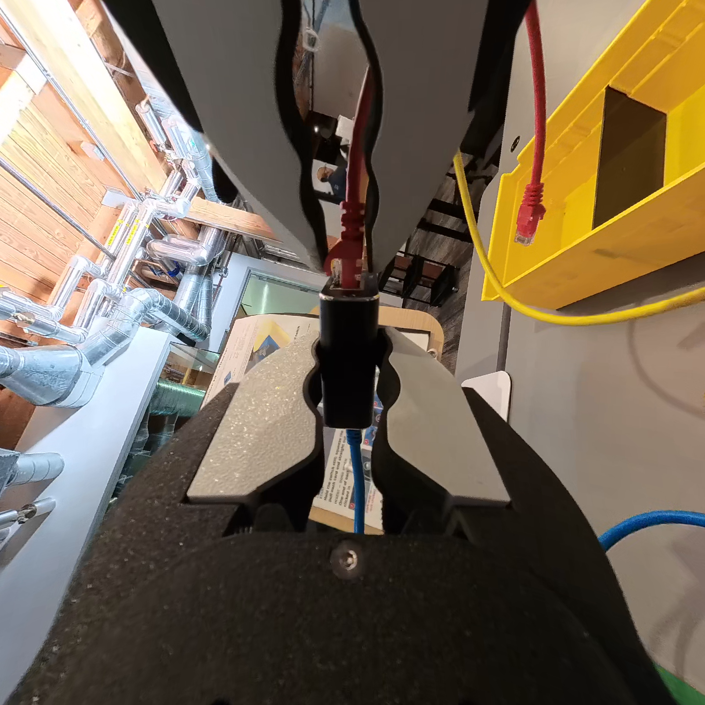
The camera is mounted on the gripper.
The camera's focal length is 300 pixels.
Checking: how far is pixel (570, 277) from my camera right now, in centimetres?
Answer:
32.4 centimetres
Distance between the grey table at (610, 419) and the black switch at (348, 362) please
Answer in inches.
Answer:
12.9 inches
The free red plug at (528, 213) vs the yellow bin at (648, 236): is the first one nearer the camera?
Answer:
Yep
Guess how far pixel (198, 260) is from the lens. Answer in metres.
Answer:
3.118 metres
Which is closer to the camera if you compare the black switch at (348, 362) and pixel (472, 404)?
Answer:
Pixel (472, 404)
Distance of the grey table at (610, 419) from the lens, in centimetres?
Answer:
29.8 centimetres
